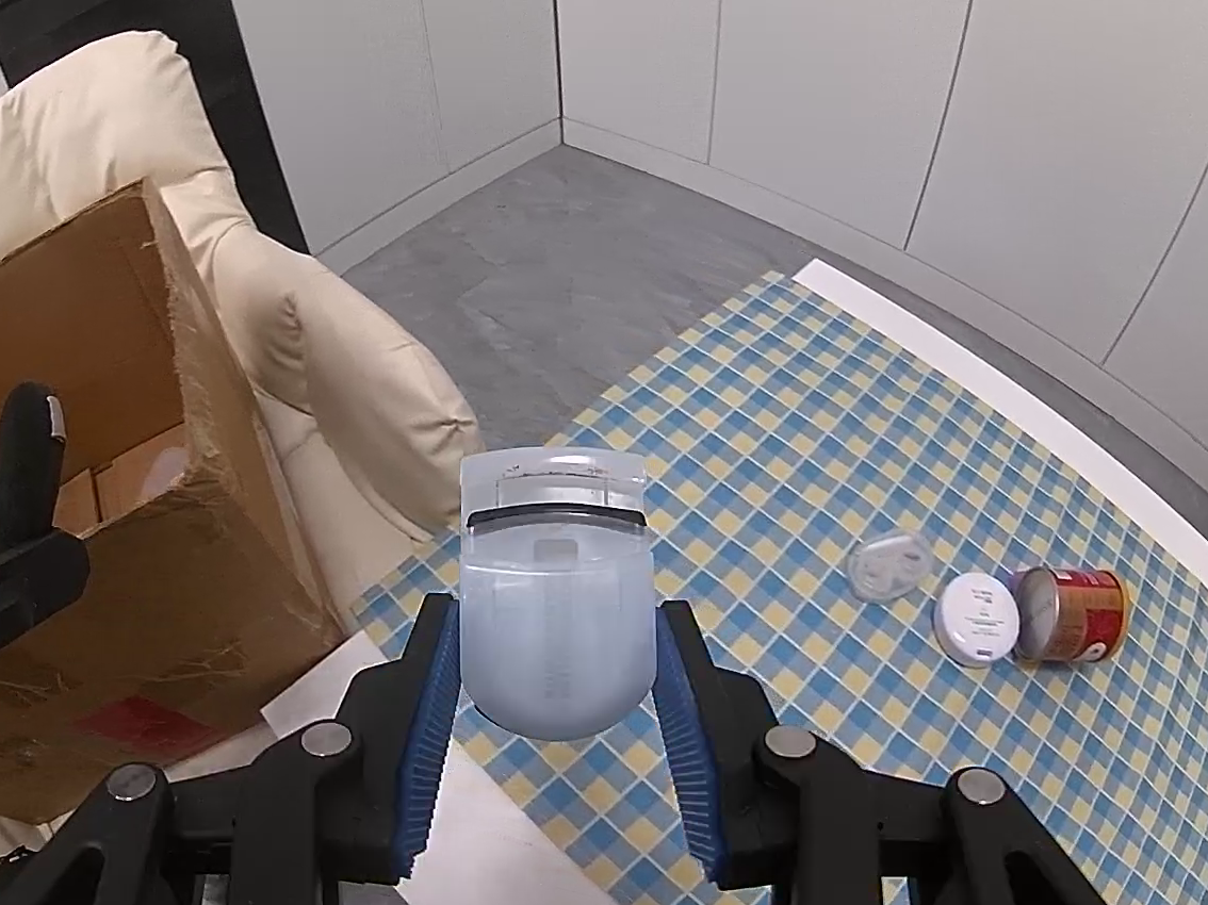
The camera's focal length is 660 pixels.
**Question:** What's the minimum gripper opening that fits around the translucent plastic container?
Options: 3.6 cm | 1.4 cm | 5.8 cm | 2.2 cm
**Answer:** 3.6 cm

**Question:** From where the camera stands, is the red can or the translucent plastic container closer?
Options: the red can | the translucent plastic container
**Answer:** the translucent plastic container

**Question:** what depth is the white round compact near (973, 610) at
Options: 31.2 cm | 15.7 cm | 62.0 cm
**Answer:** 31.2 cm

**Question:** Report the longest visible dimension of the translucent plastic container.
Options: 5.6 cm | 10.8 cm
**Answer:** 5.6 cm

